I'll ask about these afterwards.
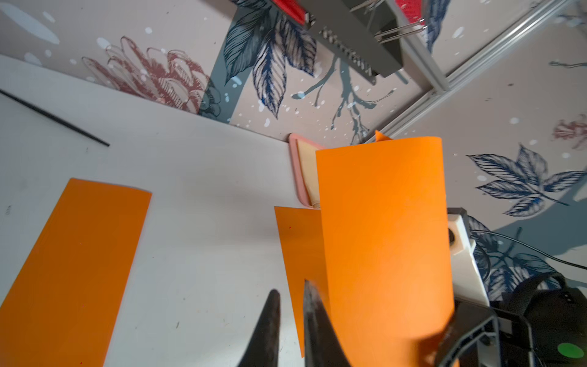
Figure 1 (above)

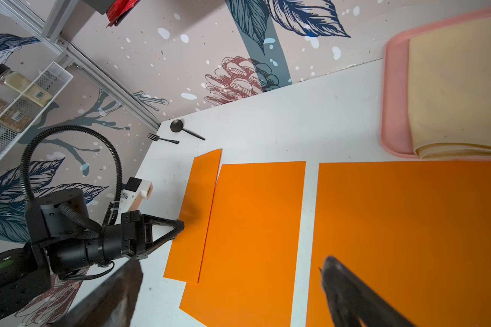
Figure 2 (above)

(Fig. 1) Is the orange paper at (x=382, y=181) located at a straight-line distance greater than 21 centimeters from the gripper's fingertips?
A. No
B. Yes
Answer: A. No
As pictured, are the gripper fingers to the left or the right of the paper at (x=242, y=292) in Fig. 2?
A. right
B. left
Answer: B. left
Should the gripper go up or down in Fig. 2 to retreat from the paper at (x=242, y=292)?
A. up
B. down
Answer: A. up
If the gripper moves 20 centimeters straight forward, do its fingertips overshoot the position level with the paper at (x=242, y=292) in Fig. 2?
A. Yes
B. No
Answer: A. Yes
